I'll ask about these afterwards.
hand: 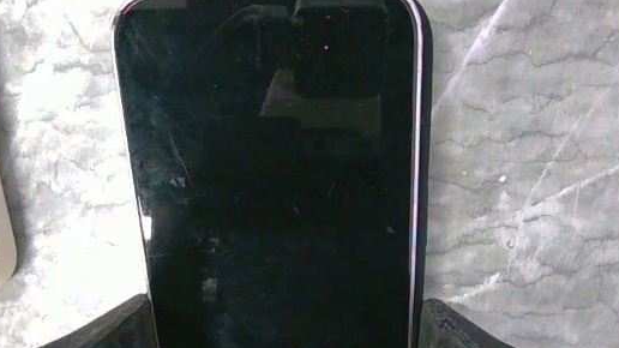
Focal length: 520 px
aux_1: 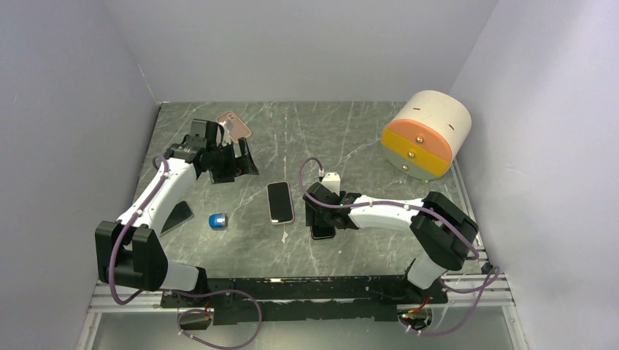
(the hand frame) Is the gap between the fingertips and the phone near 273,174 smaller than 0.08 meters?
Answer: yes
